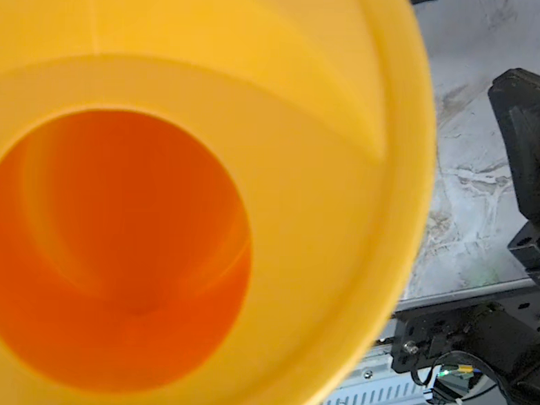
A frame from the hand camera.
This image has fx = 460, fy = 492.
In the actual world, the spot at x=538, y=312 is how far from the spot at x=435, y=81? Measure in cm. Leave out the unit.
31.0
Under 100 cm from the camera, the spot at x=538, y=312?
Yes.
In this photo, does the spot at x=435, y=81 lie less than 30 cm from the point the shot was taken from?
No.
